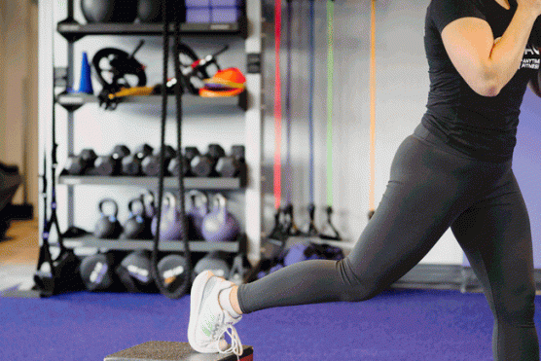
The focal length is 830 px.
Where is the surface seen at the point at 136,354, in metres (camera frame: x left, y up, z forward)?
(0.35, -0.45, 2.20)

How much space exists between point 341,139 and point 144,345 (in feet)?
10.7

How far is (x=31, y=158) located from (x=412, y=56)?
18.7ft

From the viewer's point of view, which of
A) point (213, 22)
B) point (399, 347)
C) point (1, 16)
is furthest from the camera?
point (1, 16)

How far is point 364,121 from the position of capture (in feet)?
17.5

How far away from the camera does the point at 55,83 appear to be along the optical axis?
5285 mm

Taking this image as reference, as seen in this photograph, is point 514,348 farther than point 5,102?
No

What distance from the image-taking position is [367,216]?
534cm

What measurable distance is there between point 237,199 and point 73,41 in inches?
57.1

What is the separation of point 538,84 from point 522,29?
296mm

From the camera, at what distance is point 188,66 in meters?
5.16

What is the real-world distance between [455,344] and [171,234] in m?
2.02

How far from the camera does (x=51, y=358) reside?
3.35 meters

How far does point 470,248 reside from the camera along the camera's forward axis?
2.03 meters

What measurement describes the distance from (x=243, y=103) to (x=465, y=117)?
3.21 m

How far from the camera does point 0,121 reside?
376 inches

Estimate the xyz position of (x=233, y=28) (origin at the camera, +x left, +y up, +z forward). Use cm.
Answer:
(22, 90, 493)

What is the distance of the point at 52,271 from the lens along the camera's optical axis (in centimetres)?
479

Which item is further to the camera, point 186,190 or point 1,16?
point 1,16

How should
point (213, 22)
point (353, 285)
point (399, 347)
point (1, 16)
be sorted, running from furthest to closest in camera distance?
point (1, 16) > point (213, 22) > point (399, 347) > point (353, 285)

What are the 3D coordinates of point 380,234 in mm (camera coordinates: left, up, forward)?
(-256, -124, 1924)

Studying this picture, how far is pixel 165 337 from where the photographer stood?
379cm

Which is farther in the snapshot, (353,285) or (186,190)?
(186,190)
